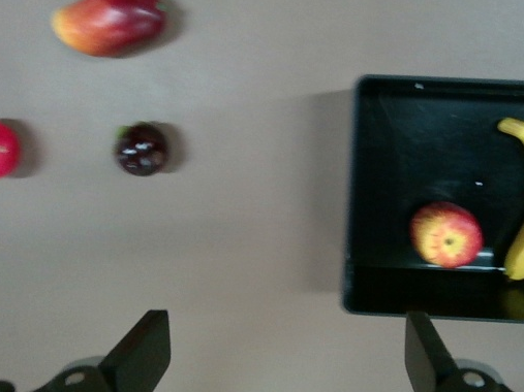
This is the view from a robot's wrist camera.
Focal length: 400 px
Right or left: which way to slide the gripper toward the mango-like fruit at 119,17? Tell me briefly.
Left.
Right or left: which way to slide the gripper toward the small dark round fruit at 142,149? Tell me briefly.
Left.
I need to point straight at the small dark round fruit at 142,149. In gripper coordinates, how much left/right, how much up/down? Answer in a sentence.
You'd move 178 millimetres to the left and 74 millimetres up.
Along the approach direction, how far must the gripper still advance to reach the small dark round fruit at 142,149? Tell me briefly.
284 millimetres or so.
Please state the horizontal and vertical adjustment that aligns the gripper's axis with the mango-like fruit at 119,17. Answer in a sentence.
The in-plane displacement from the gripper axis to the mango-like fruit at 119,17 amounts to 188 millimetres to the left and 210 millimetres up.
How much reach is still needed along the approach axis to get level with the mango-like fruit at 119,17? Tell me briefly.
263 millimetres along the approach axis.
